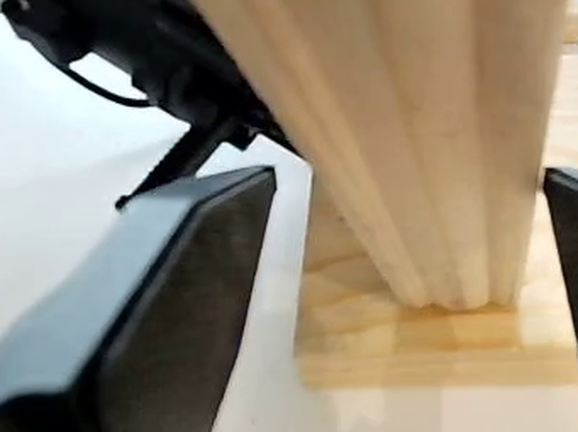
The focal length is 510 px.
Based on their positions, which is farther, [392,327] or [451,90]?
[392,327]

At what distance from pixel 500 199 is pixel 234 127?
0.346 ft

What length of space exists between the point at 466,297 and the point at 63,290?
108mm

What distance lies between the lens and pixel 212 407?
84 mm

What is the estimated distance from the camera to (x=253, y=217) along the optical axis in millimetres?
95

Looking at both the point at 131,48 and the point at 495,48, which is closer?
the point at 495,48

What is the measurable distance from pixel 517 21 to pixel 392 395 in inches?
5.34

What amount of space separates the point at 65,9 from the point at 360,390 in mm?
160

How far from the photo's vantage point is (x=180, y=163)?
0.172 metres

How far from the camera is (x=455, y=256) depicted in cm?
11.9

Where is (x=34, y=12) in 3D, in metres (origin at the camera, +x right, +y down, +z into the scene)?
(-0.085, -0.070, 0.190)

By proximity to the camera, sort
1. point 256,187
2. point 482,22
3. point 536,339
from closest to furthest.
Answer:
1. point 482,22
2. point 256,187
3. point 536,339

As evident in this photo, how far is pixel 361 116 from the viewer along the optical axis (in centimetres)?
7.5

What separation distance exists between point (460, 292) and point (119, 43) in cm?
13.6

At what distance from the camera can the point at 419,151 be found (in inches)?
3.17

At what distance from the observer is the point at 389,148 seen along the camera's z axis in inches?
3.18

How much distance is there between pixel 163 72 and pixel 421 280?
10.6cm

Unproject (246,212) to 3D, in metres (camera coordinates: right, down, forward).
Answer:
(-0.007, -0.001, 0.091)

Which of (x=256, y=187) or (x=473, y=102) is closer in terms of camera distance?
(x=473, y=102)

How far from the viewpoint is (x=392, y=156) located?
0.272 ft

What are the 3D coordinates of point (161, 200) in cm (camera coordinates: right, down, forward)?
(-1.8, -0.2, 8.1)

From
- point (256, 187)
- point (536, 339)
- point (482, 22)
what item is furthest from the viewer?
point (536, 339)

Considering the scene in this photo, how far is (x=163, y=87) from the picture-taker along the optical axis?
0.175 metres
